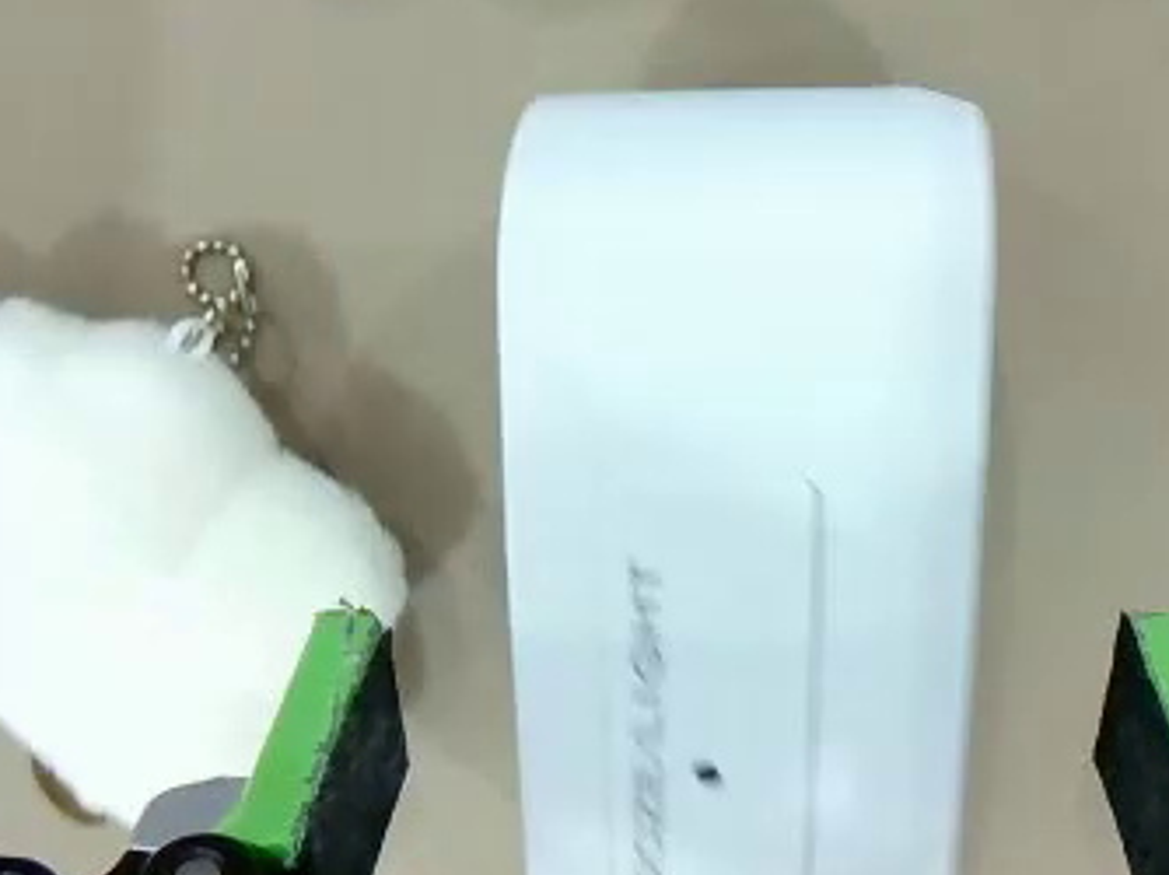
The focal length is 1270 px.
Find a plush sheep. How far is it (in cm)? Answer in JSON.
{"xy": [92, 526], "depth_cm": 16.4}
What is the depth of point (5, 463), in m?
0.163
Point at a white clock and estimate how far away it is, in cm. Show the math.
Position in the image: (747, 512)
Edge pixels: (509, 609), (974, 609)
Size in pixels = 974 - 509 = 465 px
True size ≈ 4.7 cm
Distance = focal length · true size / size in pixels = 1270 · 4.7 / 465 = 12.8 cm
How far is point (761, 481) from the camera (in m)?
0.121
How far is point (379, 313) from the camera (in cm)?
19.3
